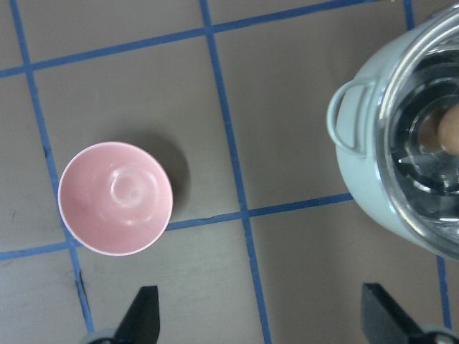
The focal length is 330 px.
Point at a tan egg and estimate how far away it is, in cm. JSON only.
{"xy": [448, 128], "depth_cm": 34.0}
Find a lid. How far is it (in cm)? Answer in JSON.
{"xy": [418, 120], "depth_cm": 37.5}
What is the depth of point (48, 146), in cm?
43.7
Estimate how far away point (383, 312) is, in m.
0.123
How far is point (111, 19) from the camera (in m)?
0.416
